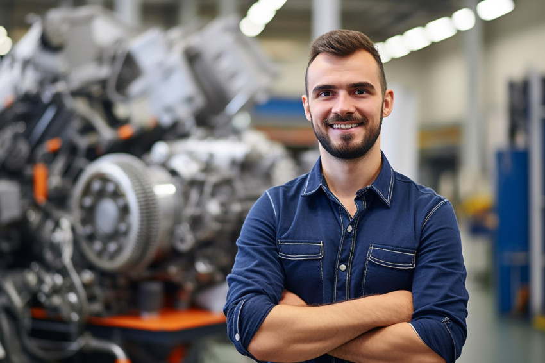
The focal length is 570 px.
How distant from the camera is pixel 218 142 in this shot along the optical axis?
13.1ft

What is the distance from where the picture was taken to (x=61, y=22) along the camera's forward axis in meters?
3.66

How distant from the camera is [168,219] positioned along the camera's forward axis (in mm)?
3262

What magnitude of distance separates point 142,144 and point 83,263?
927mm

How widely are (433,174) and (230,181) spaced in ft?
49.1

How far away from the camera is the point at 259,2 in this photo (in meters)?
12.2

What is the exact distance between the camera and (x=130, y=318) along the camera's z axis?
135 inches

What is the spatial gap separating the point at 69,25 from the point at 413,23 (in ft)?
41.2

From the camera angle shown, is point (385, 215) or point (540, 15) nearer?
point (385, 215)

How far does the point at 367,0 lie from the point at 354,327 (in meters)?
13.7

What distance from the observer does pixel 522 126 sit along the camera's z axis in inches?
275

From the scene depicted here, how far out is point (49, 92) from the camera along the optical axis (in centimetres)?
379

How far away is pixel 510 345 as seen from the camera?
5.49 metres

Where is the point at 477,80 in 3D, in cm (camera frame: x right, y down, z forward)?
(459, -225, 1280)

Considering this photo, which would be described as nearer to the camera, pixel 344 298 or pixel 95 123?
pixel 344 298

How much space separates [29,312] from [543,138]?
582cm

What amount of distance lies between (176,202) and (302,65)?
14.0 meters

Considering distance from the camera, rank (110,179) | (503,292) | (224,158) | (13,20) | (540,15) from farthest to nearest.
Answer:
1. (13,20)
2. (540,15)
3. (503,292)
4. (224,158)
5. (110,179)

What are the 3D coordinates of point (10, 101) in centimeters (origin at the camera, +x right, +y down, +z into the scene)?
(-177, -54, 388)

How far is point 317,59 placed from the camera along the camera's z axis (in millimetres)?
1518

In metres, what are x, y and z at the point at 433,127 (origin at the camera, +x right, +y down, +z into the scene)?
(4.62, -1.55, 16.42)

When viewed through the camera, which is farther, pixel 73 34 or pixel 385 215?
pixel 73 34

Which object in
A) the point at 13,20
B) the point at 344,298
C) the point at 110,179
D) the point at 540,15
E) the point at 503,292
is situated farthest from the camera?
the point at 13,20
